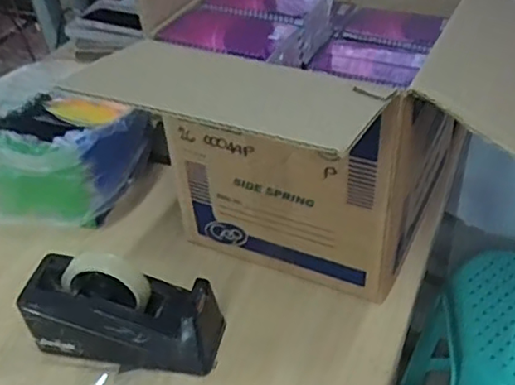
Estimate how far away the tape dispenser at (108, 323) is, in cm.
65.1
